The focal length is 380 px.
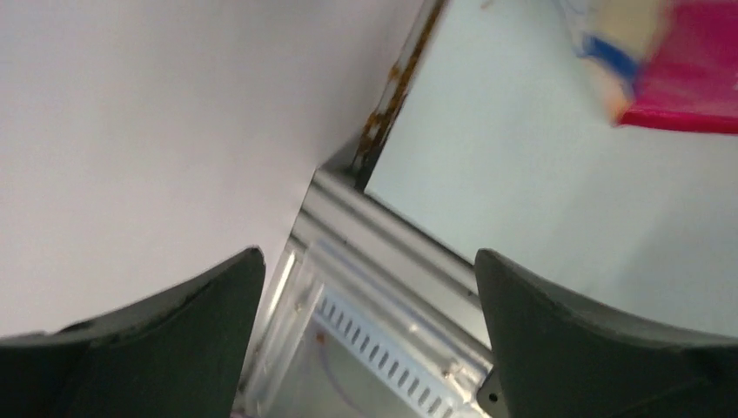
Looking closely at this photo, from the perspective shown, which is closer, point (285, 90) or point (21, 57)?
point (21, 57)

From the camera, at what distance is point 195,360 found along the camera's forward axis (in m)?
0.092

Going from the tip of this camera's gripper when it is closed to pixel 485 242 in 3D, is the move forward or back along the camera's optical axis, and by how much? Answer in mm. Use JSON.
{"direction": "forward", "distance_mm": 122}

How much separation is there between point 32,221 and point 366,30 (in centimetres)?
25.1

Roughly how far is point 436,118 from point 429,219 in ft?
0.251

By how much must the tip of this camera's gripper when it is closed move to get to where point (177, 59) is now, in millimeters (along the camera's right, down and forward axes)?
(-102, -98, 50)

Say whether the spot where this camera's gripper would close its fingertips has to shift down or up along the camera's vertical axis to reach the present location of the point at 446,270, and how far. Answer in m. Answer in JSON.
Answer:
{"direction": "down", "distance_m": 0.029}

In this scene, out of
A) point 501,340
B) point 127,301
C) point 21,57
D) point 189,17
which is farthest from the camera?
point 127,301

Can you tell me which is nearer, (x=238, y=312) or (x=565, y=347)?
(x=565, y=347)

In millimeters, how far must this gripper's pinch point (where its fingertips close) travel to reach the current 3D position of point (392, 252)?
163

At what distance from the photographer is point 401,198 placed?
0.304 metres

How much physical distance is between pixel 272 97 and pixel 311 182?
103mm

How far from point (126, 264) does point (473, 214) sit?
0.790 feet

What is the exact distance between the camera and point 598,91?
8.88 inches

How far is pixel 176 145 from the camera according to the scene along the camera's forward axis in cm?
22.6

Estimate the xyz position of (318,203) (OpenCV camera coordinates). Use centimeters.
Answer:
(-4.9, -0.6, 34.7)

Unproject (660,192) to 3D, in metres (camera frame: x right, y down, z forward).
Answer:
(0.167, -0.010, 0.215)

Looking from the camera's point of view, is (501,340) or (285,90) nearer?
(501,340)

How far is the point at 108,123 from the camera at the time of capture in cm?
19.0

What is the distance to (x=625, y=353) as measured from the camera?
0.061 meters

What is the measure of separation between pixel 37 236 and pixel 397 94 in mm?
280

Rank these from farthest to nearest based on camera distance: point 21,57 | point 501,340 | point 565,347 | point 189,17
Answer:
1. point 189,17
2. point 21,57
3. point 501,340
4. point 565,347

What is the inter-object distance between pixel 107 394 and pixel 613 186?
0.843 ft

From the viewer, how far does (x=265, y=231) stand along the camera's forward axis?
1.117 ft

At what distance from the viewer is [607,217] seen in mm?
230

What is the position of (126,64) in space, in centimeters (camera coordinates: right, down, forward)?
(-12.0, -7.2, 18.2)

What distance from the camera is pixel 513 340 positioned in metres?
0.108
